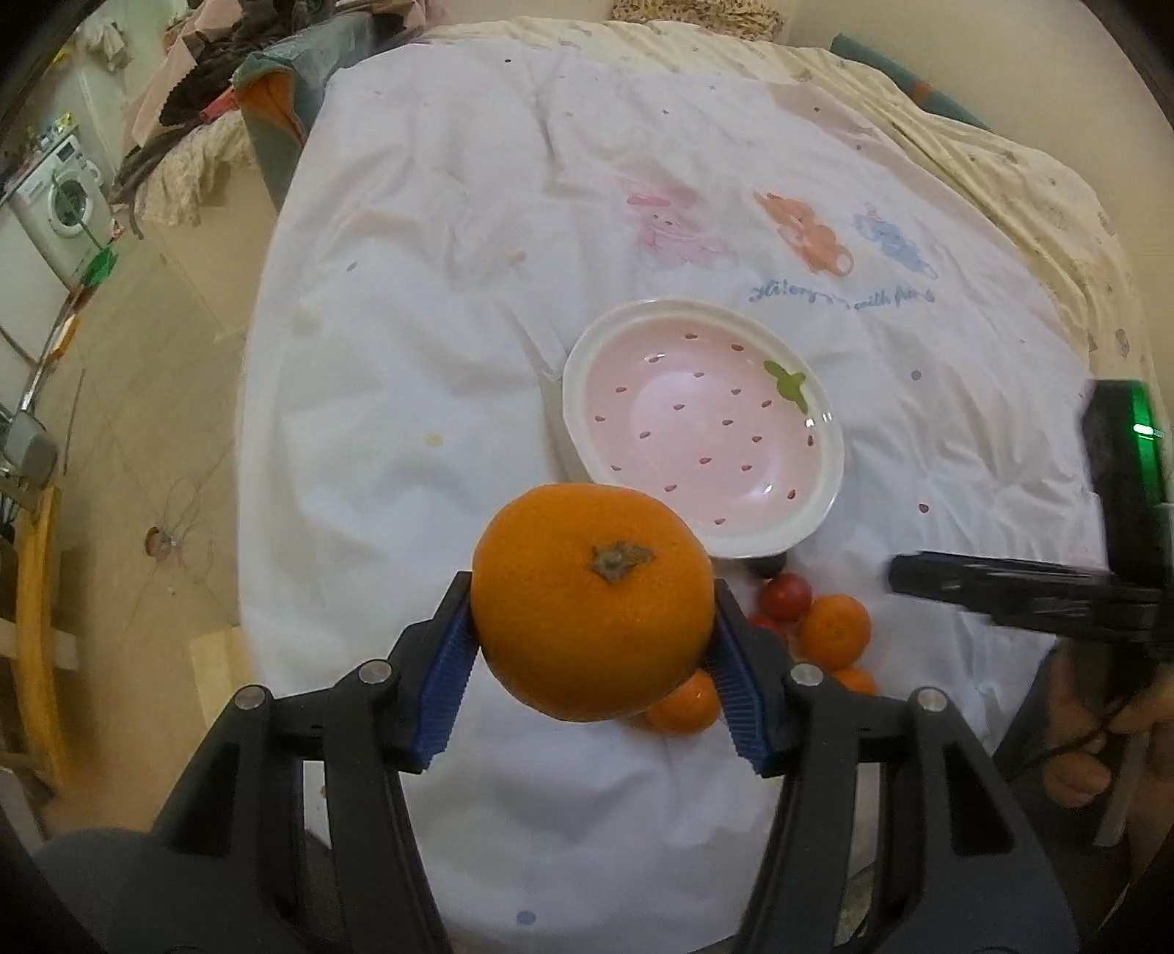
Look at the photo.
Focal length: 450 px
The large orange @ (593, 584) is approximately 53 mm in width.
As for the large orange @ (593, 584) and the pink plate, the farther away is the pink plate.
